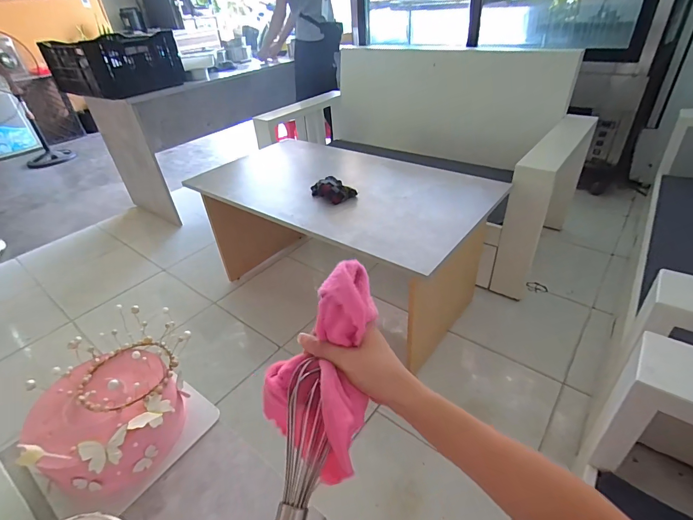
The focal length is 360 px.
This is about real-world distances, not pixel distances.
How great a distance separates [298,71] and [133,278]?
1500 mm

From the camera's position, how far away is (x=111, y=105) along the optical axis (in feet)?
6.336

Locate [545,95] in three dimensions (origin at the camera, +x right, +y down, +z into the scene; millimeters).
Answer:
(805, -665, 1480)

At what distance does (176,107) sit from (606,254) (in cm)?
215.3

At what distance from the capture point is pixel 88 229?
2039 millimetres

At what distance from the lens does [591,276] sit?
150.5 cm

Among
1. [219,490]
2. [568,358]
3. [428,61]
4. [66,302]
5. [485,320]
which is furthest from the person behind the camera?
[428,61]

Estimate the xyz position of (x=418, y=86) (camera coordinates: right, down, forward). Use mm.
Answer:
(371, -893, 1881)

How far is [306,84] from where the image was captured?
2260 mm

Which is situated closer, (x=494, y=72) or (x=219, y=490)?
(x=219, y=490)

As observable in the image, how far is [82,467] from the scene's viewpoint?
1.438 feet

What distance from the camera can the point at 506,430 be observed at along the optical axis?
111.7 centimetres

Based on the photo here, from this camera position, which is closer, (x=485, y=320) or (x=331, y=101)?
(x=485, y=320)

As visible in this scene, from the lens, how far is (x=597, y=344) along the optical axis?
46.29 inches

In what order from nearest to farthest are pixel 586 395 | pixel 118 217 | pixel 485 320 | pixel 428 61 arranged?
pixel 586 395 < pixel 485 320 < pixel 428 61 < pixel 118 217

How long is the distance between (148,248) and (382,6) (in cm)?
212.8

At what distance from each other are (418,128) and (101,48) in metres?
1.522

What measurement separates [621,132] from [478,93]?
775mm

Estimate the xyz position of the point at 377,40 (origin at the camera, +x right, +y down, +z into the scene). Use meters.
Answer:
(0.217, -1.536, 2.551)

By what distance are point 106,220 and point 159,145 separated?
58.3 cm

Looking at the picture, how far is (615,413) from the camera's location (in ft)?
1.875

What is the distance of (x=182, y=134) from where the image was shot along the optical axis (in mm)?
2019
